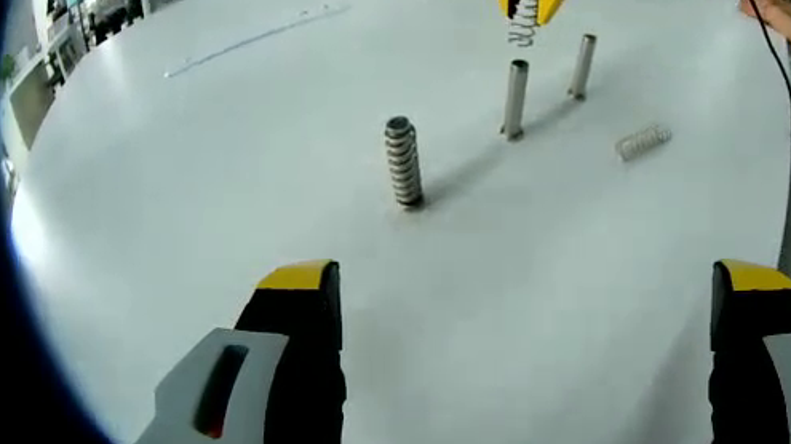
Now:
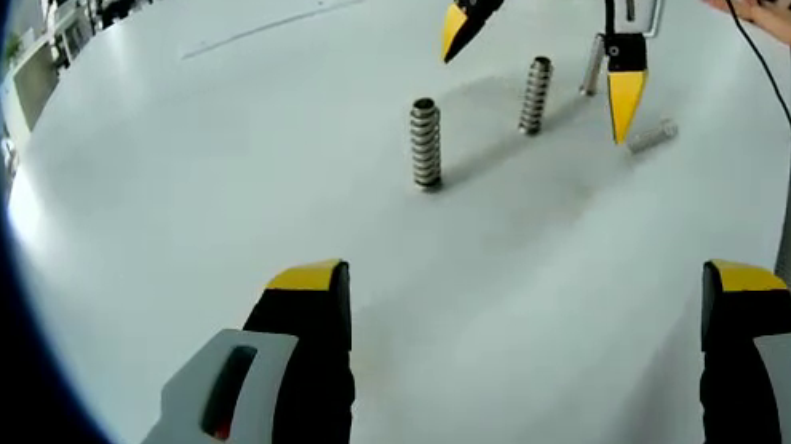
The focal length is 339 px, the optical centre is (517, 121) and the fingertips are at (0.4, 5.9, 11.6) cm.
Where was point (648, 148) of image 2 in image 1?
[640, 153]
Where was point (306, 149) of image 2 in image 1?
[289, 167]
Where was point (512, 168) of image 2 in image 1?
[497, 179]
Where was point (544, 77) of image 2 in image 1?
[523, 79]
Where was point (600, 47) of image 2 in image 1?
[586, 49]
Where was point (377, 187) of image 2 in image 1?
[361, 205]
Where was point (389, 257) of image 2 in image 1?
[376, 275]
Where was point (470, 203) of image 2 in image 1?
[454, 220]
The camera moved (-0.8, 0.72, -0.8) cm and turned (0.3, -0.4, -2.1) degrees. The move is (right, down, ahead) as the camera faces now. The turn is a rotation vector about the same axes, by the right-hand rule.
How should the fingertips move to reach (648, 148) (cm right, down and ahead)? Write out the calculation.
Same point in image 1: (640, 153)
Lens distortion: small
With the camera's turn undone = (640, 153) rotated by (-0.3, 0.4, 2.1) degrees = (641, 159)
Parallax in y = 159 - 148 = 11 px
Pixels from centre = 159 - 121 = 38 px
Depth = (focal length * move down - pixels from centre * move ahead) / parallax = (339 * 0.72 - 38 * (-0.8)) / 11 = (244.08 - (-30.4)) / 11 = 274.48 / 11 = 25.0 cm
Right of the camera ~ 10.1 cm
Down from the camera ~ 2.1 cm
From the fingertips = (right, down, depth) - fingertips = (10.1, 2.1, 25.0) - (0.4, 5.9, 11.6) = (9.7, -3.8, 13.4) cm
Between the fingers? no
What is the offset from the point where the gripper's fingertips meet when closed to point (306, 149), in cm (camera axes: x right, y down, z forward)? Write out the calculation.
Same point in image 1: (289, 167)
Lens distortion: too large to triangulate
Depth by eye ~ 20.4 cm
Right of the camera ~ -14.9 cm
Down from the camera ~ 2.0 cm
From the fingertips = (right, down, depth) - fingertips = (-14.9, 2.0, 20.4) - (0.4, 5.9, 11.6) = (-15.3, -3.9, 8.8) cm
Between the fingers? no
